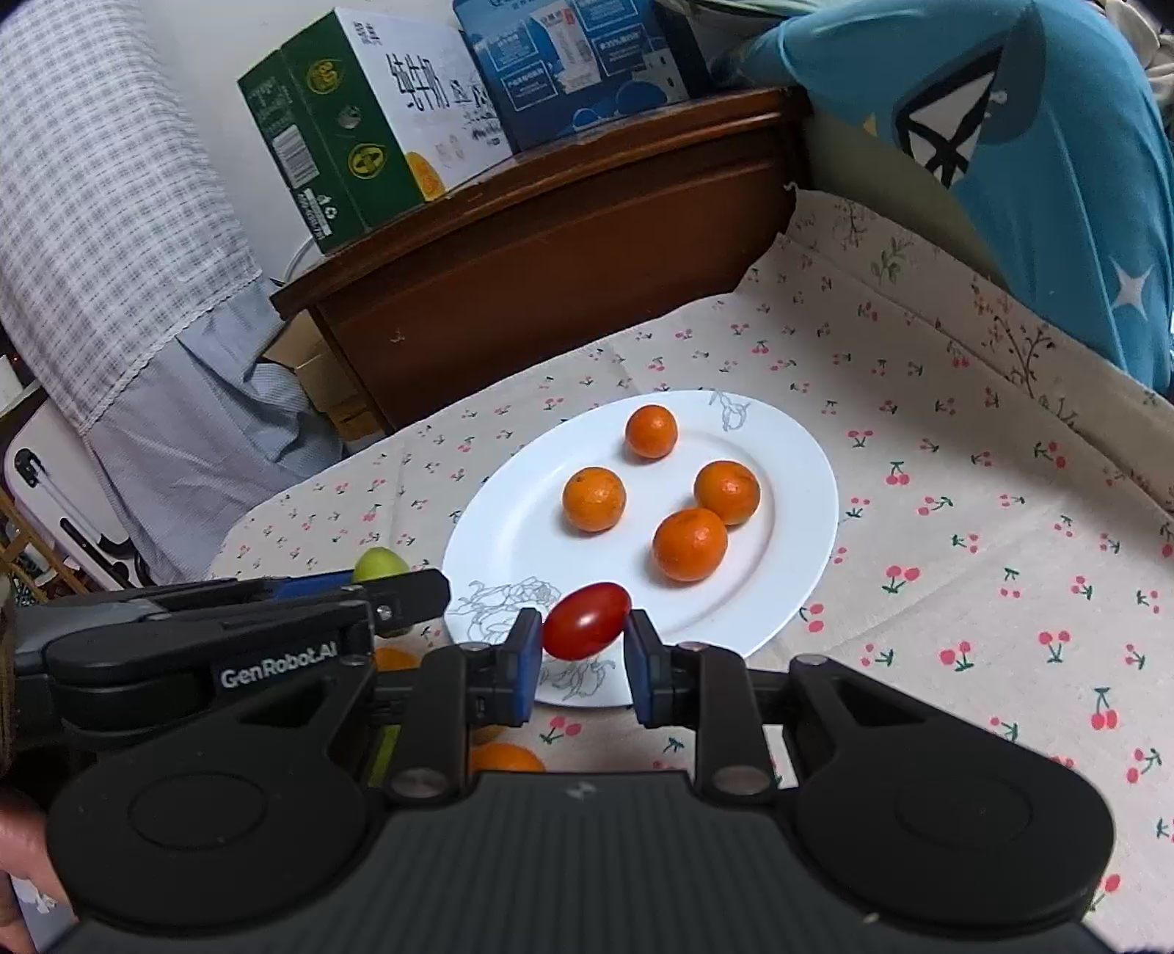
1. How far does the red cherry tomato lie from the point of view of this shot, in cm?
14.6 cm
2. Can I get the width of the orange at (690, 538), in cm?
3.2 cm
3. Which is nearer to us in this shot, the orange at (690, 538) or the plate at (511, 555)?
the orange
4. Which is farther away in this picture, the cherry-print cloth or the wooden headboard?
the wooden headboard
